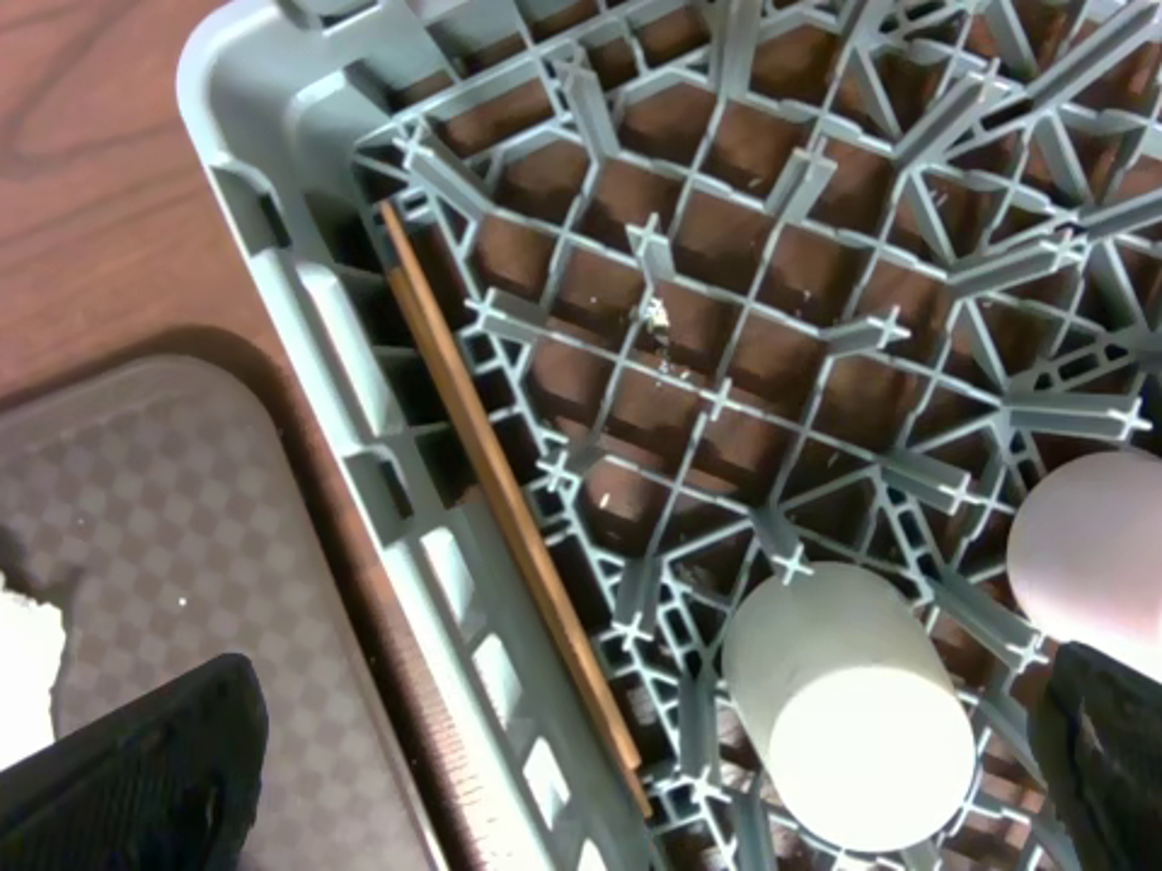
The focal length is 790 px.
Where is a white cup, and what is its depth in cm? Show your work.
Position in the image: (855, 724)
Endpoints: (758, 754), (940, 663)
Size in the image = sqrt((940 - 758)^2 + (754 - 663)^2) = 203 px
True size ≈ 6.0 cm
Depth = focal length * true size / size in the image = 790 * 6.0 / 203 = 23.3 cm
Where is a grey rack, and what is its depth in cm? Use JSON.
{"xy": [1119, 330], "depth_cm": 29.9}
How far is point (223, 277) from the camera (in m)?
0.337
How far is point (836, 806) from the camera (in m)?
0.222
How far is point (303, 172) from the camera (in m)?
0.278
